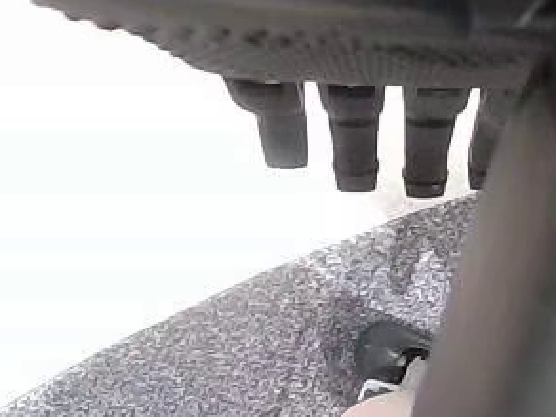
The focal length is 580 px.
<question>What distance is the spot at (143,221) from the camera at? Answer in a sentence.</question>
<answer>The distance from the camera to the spot at (143,221) is 56.0 cm.</answer>
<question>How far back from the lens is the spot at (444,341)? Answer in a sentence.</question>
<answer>The estimated depth of the spot at (444,341) from the camera is 7.6 cm.</answer>
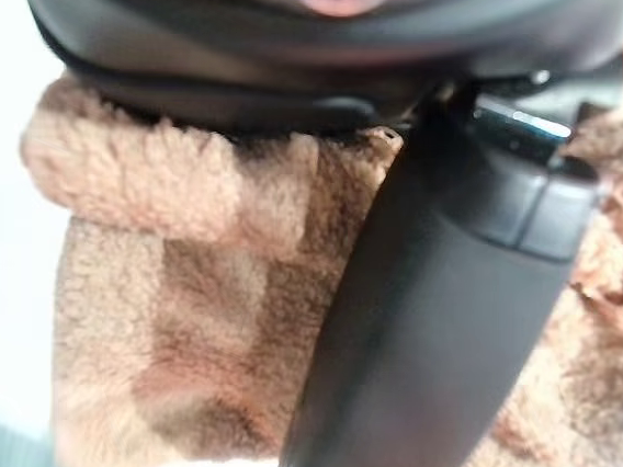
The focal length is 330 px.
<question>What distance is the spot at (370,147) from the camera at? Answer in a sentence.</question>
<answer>The distance from the camera to the spot at (370,147) is 7.4 cm.</answer>
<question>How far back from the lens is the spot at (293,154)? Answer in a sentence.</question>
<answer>The estimated depth of the spot at (293,154) from the camera is 7.5 cm.</answer>
